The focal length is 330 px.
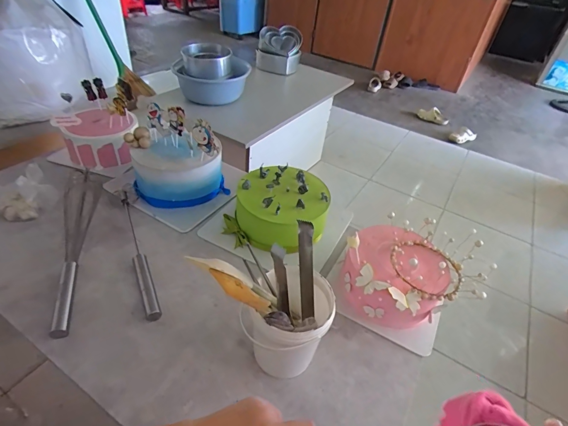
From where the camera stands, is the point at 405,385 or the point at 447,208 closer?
the point at 405,385

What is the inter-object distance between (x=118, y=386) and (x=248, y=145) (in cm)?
81.8

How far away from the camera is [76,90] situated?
0.87m

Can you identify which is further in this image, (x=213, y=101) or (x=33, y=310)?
(x=213, y=101)

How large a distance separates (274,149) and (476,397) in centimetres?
110.1

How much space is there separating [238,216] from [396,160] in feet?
4.89

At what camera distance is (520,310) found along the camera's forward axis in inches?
48.81

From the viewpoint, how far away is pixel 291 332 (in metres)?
0.41

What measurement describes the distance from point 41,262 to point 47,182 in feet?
0.67

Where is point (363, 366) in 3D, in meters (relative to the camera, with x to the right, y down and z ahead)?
(0.125, 0.241, 0.522)

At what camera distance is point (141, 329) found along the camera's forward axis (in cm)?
54.1

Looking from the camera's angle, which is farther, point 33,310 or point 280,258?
point 33,310

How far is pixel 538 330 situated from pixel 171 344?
4.223 feet

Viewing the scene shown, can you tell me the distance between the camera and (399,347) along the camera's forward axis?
0.56 m

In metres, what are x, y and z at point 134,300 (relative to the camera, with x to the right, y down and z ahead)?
(-0.261, 0.153, 0.579)

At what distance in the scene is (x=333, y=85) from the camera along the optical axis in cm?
157.0

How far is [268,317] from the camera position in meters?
0.41

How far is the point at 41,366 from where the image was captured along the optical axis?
92.6 cm

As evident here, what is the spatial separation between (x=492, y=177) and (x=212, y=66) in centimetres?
166.1

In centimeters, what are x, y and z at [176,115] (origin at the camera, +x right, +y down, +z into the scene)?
(-22.7, -20.6, 70.2)

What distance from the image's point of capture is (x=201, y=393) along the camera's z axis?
0.47m

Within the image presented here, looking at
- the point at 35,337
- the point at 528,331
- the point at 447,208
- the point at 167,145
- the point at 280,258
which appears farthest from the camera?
the point at 447,208

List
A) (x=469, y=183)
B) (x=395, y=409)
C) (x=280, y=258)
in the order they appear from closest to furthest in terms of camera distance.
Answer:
(x=280, y=258) → (x=395, y=409) → (x=469, y=183)
